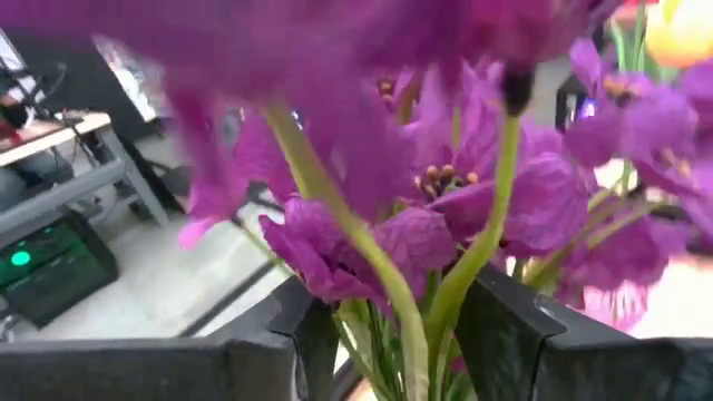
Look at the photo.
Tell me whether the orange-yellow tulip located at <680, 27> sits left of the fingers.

no

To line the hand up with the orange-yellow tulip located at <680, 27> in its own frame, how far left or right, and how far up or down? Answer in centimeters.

You'd move 13.4 cm to the right and 7.5 cm up.

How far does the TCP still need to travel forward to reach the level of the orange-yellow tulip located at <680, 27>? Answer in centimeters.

The orange-yellow tulip located at <680, 27>: 8.3 cm.

